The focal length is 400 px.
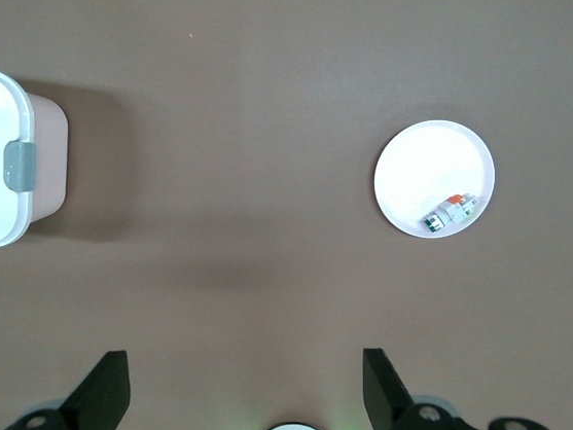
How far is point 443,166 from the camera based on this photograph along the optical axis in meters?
0.64

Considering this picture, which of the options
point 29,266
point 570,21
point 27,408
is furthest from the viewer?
point 27,408

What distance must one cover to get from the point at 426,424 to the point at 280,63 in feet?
1.96

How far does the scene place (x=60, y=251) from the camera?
2.242ft

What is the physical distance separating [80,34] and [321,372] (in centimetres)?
69.8

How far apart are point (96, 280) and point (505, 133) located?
0.72 m

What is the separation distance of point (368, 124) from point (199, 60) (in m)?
0.29

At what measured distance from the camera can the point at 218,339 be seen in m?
0.70

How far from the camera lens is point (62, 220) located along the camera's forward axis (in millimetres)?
673

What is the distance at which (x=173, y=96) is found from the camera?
24.96 inches

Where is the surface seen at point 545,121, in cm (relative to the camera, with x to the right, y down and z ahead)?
(40.3, -14.5, 62.7)

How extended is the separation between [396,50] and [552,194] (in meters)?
0.34

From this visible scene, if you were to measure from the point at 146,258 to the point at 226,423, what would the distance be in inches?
13.42

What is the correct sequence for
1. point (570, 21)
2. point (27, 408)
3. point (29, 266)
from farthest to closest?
point (27, 408) > point (29, 266) > point (570, 21)

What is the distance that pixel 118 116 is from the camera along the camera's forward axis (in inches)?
25.25

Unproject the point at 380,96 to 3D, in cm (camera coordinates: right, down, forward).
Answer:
(14.6, -18.6, 62.7)

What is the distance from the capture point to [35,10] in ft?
2.02

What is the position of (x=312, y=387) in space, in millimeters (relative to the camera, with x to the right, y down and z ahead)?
(46, 309, 714)

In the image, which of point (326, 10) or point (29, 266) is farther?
point (29, 266)

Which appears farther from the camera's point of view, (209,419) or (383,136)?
(209,419)

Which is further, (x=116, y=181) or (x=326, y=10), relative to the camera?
(x=116, y=181)

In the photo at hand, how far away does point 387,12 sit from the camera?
60.6cm

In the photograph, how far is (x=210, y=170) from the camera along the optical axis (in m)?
0.65
